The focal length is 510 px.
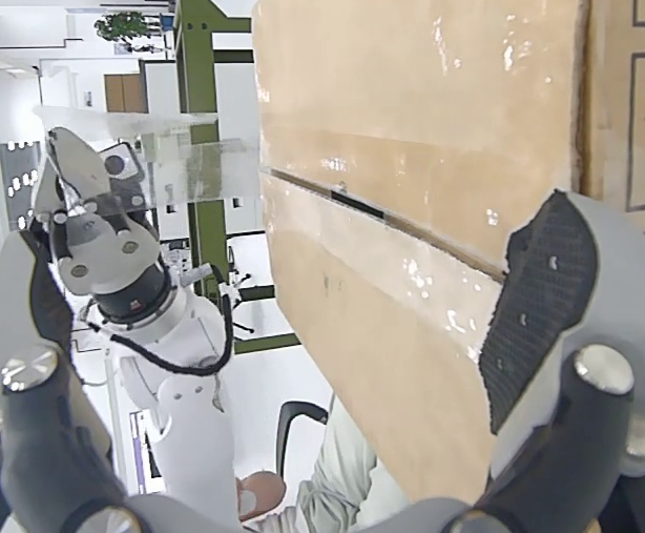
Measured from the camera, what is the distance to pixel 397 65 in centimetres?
15.5

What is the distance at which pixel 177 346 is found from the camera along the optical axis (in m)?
0.417

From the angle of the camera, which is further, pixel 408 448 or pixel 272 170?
pixel 272 170

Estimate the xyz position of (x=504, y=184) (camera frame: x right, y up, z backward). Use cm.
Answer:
(4.3, 2.0, -12.0)

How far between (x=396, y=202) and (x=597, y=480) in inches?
4.65

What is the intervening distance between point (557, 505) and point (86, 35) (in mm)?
7056

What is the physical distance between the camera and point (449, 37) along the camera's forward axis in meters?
0.130

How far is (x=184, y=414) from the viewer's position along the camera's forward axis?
454 mm

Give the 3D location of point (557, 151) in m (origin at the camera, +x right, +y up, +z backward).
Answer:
(0.050, 0.024, -0.105)

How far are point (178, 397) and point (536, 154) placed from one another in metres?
0.404

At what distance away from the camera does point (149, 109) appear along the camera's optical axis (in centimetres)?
169.2

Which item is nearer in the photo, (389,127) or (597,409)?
(597,409)

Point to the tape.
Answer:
[185, 157]

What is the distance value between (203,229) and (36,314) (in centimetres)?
85.2

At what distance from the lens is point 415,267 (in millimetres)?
174

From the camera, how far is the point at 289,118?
294 millimetres

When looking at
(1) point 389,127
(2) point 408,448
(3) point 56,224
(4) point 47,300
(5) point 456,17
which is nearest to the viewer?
(4) point 47,300

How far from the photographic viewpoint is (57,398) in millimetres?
77
